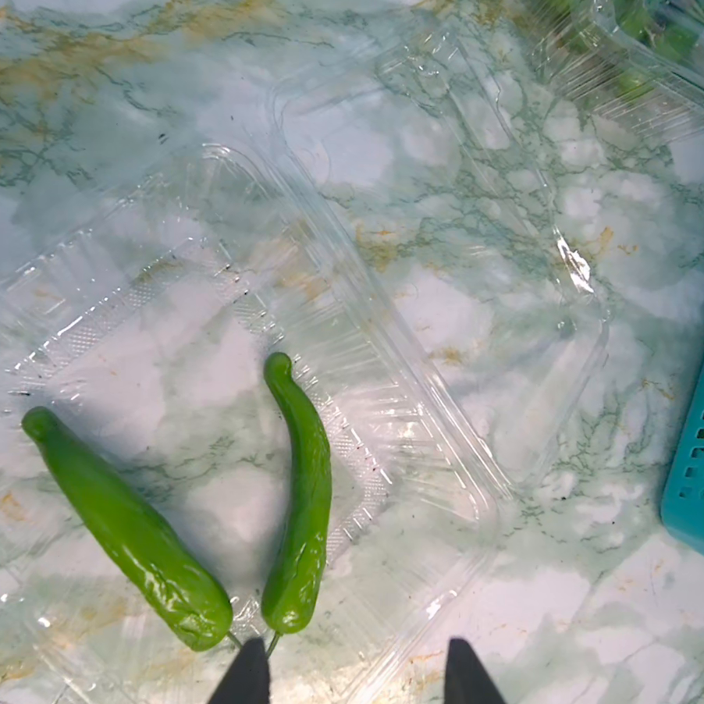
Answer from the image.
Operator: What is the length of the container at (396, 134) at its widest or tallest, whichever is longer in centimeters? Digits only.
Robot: 19
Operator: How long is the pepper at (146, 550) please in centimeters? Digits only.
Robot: 10
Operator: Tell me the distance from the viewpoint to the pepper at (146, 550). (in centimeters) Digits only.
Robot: 18
